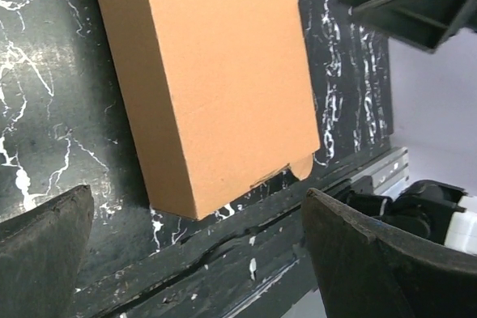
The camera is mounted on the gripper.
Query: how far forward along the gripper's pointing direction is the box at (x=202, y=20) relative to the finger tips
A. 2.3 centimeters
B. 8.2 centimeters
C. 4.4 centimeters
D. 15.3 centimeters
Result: D
